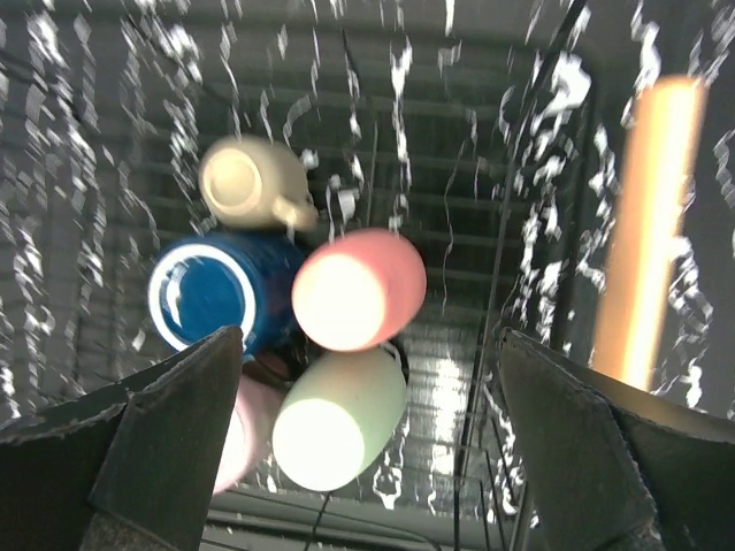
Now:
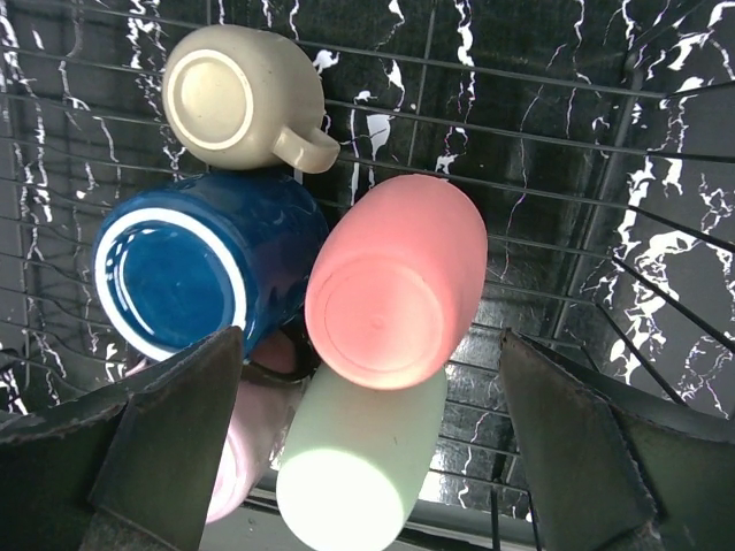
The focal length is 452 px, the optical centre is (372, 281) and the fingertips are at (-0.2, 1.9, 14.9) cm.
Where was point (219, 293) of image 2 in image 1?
[237, 304]
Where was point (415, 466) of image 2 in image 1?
[373, 422]
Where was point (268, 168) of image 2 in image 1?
[270, 229]
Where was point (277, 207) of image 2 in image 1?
[277, 252]
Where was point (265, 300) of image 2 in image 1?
[267, 313]
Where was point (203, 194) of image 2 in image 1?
[227, 240]
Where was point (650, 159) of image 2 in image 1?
[535, 210]
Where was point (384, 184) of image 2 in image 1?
[349, 233]
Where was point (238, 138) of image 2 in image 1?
[250, 202]
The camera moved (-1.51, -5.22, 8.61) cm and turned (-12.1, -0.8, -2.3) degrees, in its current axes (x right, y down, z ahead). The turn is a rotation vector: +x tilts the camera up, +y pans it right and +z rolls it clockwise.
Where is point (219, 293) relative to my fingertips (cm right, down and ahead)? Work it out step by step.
In image 1: (237, 304)
Lens distortion: small
With the camera's turn undone = (237, 304) rotated by (12.1, 0.8, 2.3) degrees = (243, 203)
Parallax in y = 203 − 293 = -90 px
Pixels from centre = 203 − 281 = -78 px
Depth = (focal length × move down − pixels from centre × move ahead) ÷ parallax = (452 × (-5.22) − (-78) × 8.61) ÷ (-90) = (-2359.44 − (-671.58)) ÷ (-90) = -1687.86 ÷ (-90) = 18.8 cm
Right of the camera = (x − centre x) × depth ÷ focal length = (219 − 372) × 18.8 ÷ 452 = -6.4 cm
Down from the camera = (y − centre y) × depth ÷ focal length = (293 − 281) × 18.8 ÷ 452 = 0.5 cm
From the fingertips = (right, down, depth) − fingertips = (-6.4, 0.5, 18.8) − (-0.2, 1.9, 14.9) = (-6.2, -1.4, 3.9) cm
If I closed now, would that point be between the fingertips? no
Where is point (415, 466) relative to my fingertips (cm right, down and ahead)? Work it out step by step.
In image 1: (373, 422)
Lens distortion: small
With the camera's turn undone = (373, 422) rotated by (12.1, 0.8, 2.3) degrees = (376, 322)
Parallax in y = 322 − 466 = -144 px
Pixels from centre = 322 − 281 = 41 px
Depth = (focal length × move down − pixels from centre × move ahead) ÷ parallax = (452 × (-5.22) − 41 × 8.61) ÷ (-144) = (-2359.44 − 353.01) ÷ (-144) = -2712.45 ÷ (-144) = 18.8 cm
Right of the camera = (x − centre x) × depth ÷ focal length = (415 − 372) × 18.8 ÷ 452 = 1.8 cm
Down from the camera = (y − centre y) × depth ÷ focal length = (466 − 281) × 18.8 ÷ 452 = 7.7 cm
From the fingertips = (right, down, depth) − fingertips = (1.8, 7.7, 18.8) − (-0.2, 1.9, 14.9) = (2.0, 5.8, 3.9) cm
If I closed now, would that point be between the fingertips? no
